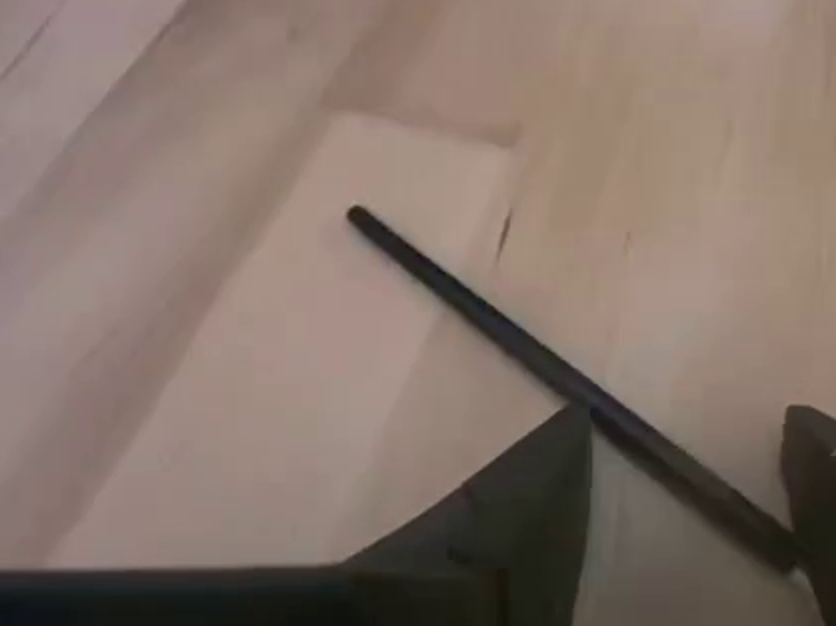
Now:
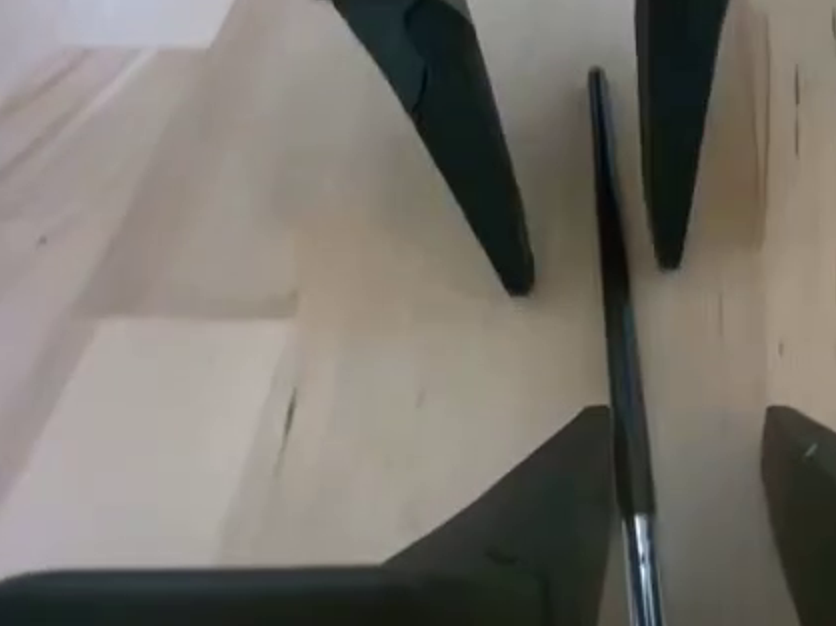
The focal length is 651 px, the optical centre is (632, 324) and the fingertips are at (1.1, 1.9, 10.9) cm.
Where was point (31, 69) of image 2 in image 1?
out of view
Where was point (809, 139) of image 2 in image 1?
out of view
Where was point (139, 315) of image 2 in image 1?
[373, 117]
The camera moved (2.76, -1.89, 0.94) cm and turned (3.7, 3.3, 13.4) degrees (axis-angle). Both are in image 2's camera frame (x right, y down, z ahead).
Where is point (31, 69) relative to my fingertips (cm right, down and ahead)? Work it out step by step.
Match in image 1: out of view, so can't triangulate
Estimated depth ~ 16.5 cm
Right of the camera ~ -15.4 cm
Down from the camera ~ -6.5 cm
From the fingertips = (right, down, depth) - fingertips = (-15.4, -6.5, 16.5) - (1.1, 1.9, 10.9) = (-16.5, -8.4, 5.6) cm
Is that point where the fingertips would close? no
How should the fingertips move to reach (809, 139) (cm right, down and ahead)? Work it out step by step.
Match in image 1: out of view, so can't triangulate
Estimated depth ~ 14.5 cm
Right of the camera = (x - centre x) * depth / focal length = (809 - 632) * 14.5 / 651 = 3.9 cm
Down from the camera = (y - centre y) * depth / focal length = (139 - 324) * 14.5 / 651 = -4.1 cm
From the fingertips = (right, down, depth) - fingertips = (3.9, -4.1, 14.5) - (1.1, 1.9, 10.9) = (2.8, -6.0, 3.6) cm
Is that point where the fingertips would close? no
